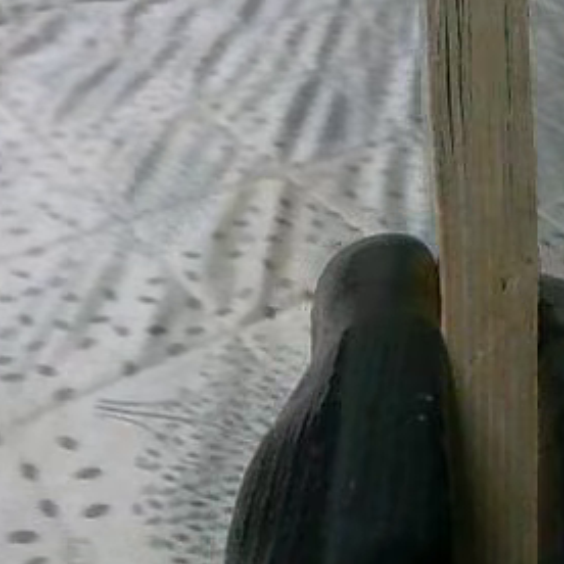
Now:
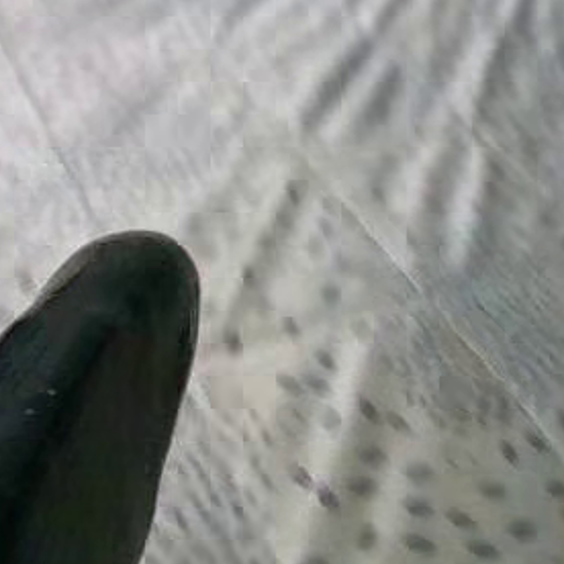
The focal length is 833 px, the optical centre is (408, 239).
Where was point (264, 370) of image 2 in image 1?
[298, 326]
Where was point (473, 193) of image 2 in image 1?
[421, 181]
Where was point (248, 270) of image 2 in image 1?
[267, 261]
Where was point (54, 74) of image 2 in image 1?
[76, 142]
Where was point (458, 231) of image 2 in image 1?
[415, 210]
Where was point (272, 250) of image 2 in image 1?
[282, 245]
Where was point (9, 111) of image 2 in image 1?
[51, 175]
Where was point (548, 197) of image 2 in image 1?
hidden
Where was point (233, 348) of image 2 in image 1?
[272, 314]
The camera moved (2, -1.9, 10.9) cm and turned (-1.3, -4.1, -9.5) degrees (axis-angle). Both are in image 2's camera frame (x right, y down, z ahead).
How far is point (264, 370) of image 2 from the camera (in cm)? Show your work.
Match in image 1: (298, 326)
Lens distortion: small
With the camera's turn undone = (298, 326) rotated by (1.3, 4.1, 9.5) degrees = (347, 292)
Shift in x = 347 - 264 = 83 px
Pixels from centre = 347 - 408 = -61 px
Depth = (focal length * move right - pixels from centre * move ahead) / shift = (833 * 2 - (-61) * 10.9) / 83 = (1666 - (-664.9)) / 83 = 2330.9 / 83 = 28.1 cm
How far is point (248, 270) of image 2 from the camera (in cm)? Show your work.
Match in image 1: (267, 261)
Lens distortion: small
With the camera's turn undone = (267, 261) rotated by (1.3, 4.1, 9.5) degrees = (327, 224)
Shift in x = 327 - 248 = 79 px
Pixels from centre = 327 - 408 = -81 px
Depth = (focal length * move right - pixels from centre * move ahead) / shift = (833 * 2 - (-81) * 10.9) / 79 = (1666 - (-882.9)) / 79 = 2548.9 / 79 = 32.3 cm
